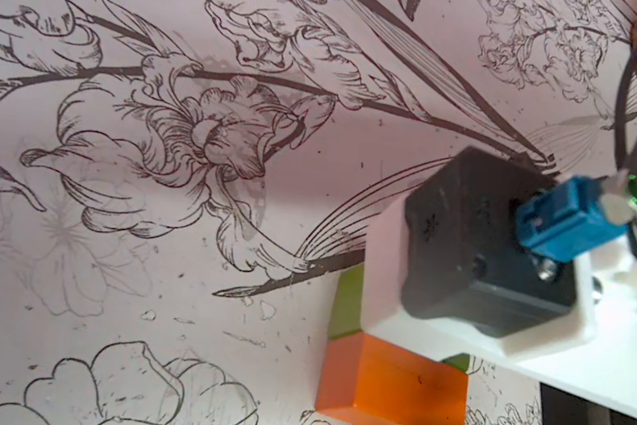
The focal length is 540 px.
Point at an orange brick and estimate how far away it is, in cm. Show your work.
Position in the image: (391, 391)
Endpoints: (323, 367), (465, 412)
Apparent size = sqrt((465 - 323)^2 + (412 - 367)^2) = 149 px
Real size ≈ 6.5 cm
Distance = focal length * real size / apparent size = 540 * 6.5 / 149 = 23.6 cm
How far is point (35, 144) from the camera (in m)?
0.195
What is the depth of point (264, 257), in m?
0.237
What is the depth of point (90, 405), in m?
0.183
